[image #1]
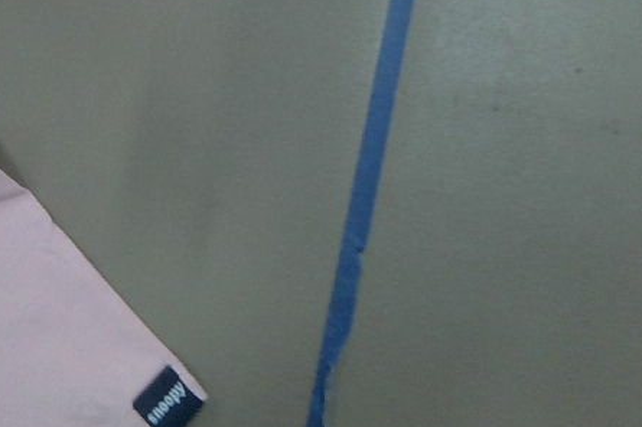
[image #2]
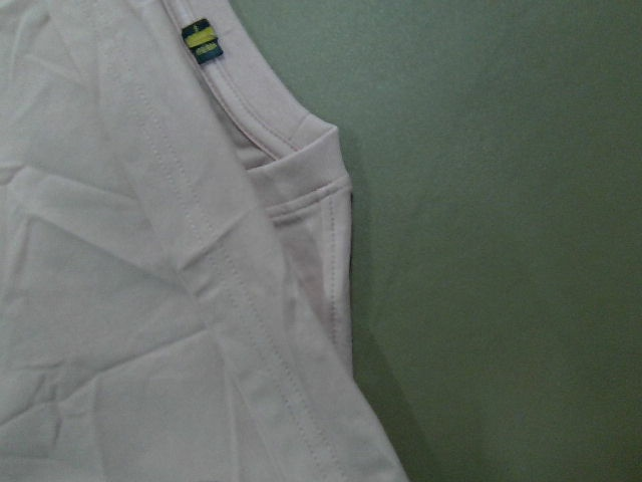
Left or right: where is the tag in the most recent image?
left

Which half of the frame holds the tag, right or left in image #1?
left

